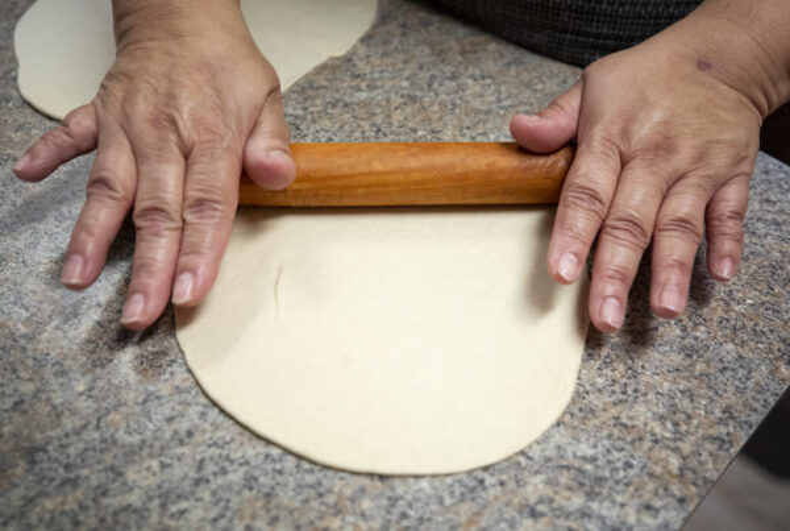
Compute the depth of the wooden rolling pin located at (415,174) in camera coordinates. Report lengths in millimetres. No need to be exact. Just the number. 454
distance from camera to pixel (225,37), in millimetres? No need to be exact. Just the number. 463
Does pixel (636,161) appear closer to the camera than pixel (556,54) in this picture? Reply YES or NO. YES
